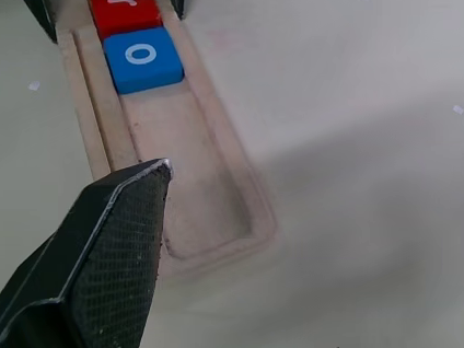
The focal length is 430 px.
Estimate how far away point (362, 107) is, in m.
0.221
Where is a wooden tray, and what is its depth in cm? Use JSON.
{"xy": [218, 218], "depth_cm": 17.7}
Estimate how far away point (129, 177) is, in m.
0.082
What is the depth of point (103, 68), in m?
0.208
